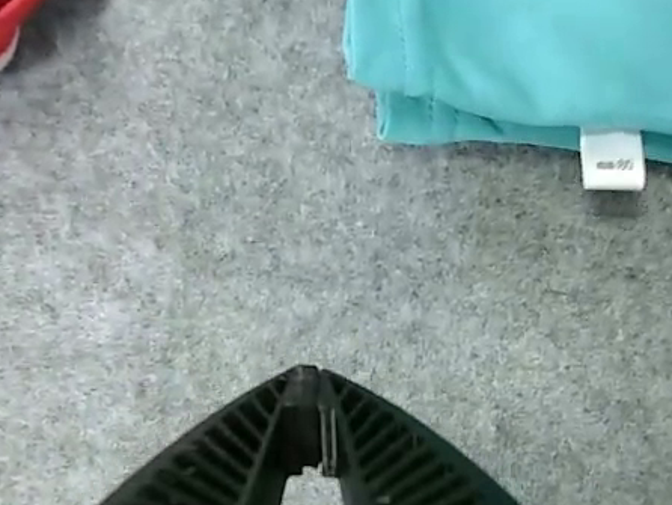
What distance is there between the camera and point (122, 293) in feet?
0.626

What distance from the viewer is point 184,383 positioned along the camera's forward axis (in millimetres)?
195

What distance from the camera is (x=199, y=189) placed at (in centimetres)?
18.4

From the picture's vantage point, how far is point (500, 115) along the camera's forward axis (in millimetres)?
164

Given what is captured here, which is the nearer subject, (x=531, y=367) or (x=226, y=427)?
(x=226, y=427)

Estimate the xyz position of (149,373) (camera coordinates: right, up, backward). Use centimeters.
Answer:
(-5.3, -3.4, -19.5)

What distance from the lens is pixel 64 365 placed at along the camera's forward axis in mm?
196

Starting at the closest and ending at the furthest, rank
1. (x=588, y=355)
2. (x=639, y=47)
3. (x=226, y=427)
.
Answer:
1. (x=226, y=427)
2. (x=639, y=47)
3. (x=588, y=355)

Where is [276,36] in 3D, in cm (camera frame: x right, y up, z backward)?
(-1.5, 5.5, -17.6)

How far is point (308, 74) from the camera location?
0.177 m

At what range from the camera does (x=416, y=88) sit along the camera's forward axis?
0.525ft

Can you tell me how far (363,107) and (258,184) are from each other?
1.35 inches

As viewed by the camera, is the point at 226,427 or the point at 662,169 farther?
the point at 662,169

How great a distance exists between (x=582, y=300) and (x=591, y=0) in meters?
0.076

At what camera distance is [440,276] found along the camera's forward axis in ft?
0.611

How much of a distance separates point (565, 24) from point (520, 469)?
0.121 meters

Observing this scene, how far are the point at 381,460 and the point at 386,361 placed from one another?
0.091 meters

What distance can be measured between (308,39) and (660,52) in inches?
3.33

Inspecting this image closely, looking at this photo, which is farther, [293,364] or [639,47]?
[293,364]

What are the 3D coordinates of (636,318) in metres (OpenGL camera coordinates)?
(0.082, -0.018, -0.186)

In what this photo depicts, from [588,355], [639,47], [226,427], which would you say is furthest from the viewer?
[588,355]

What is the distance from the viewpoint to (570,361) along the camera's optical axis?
0.189 meters

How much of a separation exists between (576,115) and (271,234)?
82 mm
